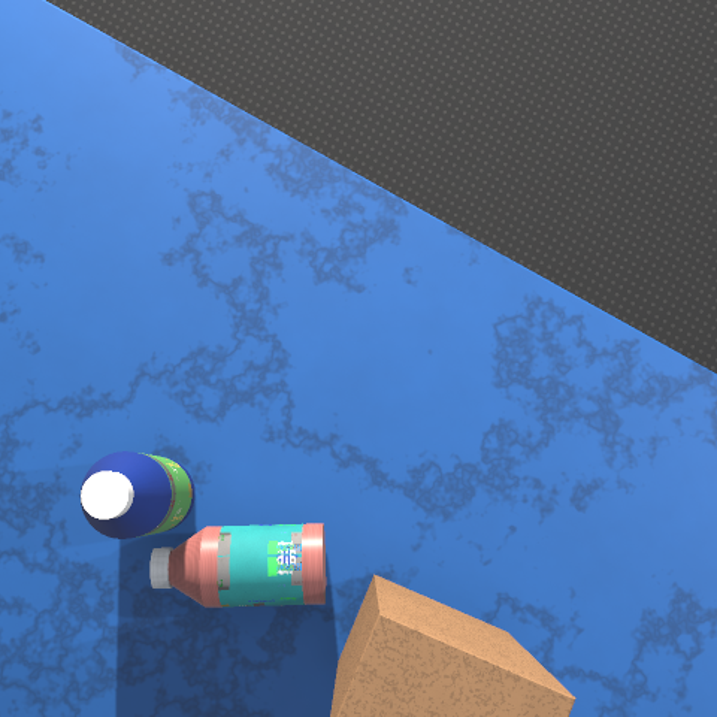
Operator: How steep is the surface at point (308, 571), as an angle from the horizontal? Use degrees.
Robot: 6
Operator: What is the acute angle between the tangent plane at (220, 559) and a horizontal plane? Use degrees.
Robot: 14
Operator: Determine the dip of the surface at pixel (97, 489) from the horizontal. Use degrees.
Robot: 0
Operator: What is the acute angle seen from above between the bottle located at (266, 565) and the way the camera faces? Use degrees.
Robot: 90
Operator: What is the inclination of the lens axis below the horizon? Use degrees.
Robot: 82
